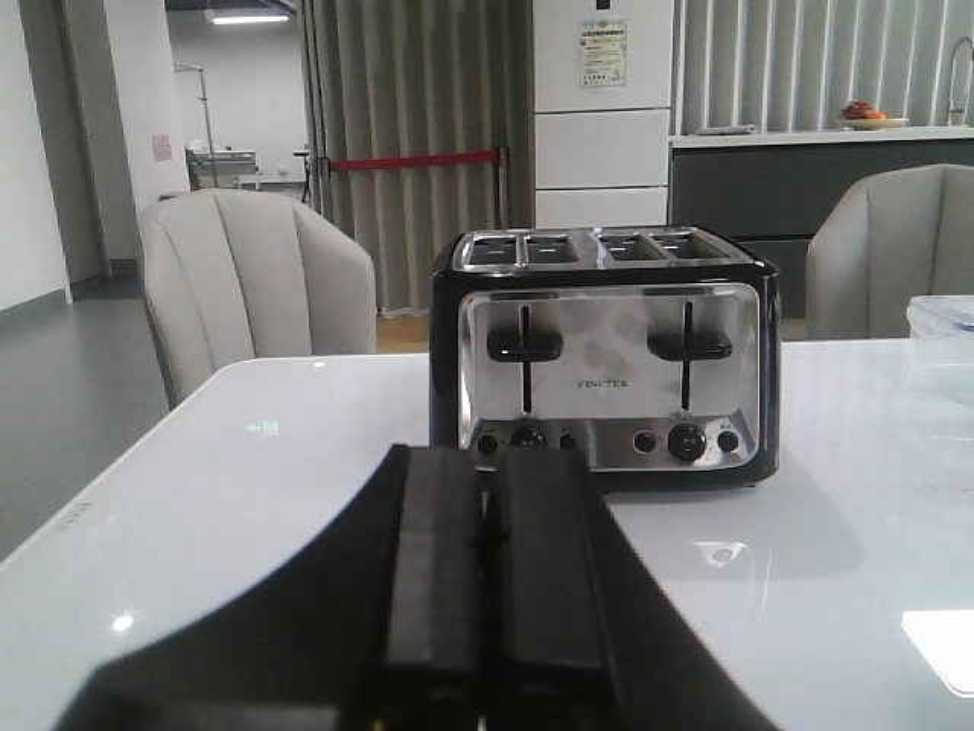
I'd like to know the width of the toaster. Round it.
About 0.25 meters
